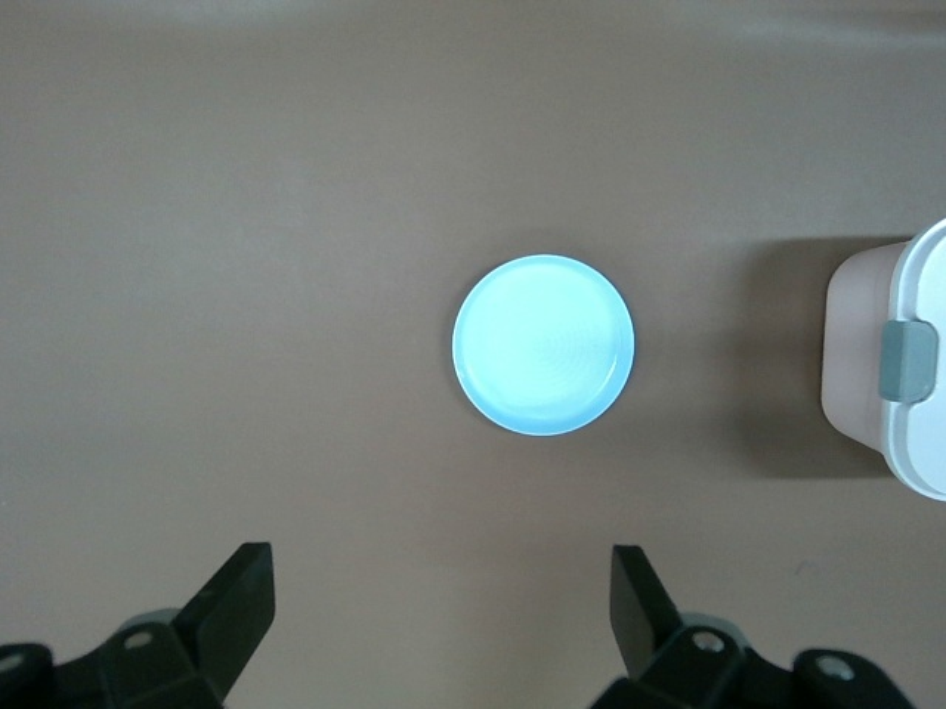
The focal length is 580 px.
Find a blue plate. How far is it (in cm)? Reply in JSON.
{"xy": [543, 333], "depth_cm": 60.2}
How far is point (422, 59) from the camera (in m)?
0.572
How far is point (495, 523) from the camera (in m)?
0.630
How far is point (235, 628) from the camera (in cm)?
12.9
